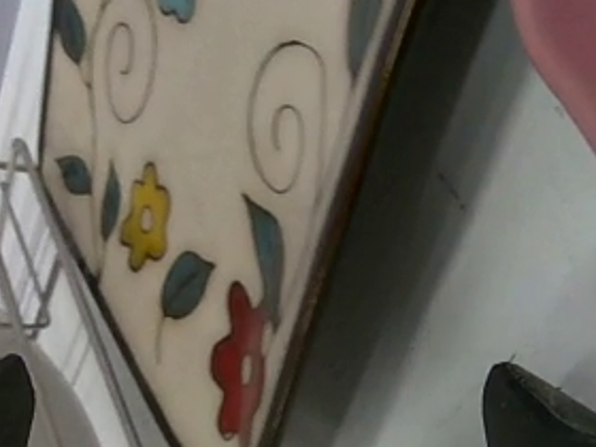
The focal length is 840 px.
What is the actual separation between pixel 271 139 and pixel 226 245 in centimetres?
3.7

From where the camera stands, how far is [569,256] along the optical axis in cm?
16.1

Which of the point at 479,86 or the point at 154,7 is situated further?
the point at 154,7

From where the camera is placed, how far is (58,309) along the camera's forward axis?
0.39m

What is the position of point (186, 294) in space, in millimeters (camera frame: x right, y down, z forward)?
(-33, 21, 246)

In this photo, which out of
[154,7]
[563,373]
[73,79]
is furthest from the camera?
[73,79]

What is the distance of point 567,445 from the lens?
10.9 cm

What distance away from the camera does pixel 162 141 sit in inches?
10.39

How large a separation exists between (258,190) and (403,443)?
7.2 cm

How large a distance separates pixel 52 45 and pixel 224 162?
0.14m

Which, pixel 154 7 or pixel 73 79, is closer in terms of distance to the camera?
pixel 154 7

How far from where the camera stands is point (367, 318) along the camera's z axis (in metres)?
0.21

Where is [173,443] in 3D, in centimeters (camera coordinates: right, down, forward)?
(-3.6, 6.4, 23.6)

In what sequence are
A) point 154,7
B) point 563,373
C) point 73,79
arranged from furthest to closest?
point 73,79 → point 154,7 → point 563,373

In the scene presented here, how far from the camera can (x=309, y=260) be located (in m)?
0.17

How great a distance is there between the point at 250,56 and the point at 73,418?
153 millimetres

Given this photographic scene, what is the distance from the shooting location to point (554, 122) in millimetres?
163

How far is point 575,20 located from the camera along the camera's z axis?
0.447 feet

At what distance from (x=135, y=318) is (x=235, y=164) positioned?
74 millimetres

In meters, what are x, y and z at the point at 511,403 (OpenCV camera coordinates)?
(0.035, 0.029, 0.135)

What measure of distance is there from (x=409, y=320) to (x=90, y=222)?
152mm

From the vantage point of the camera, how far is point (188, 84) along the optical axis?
248mm
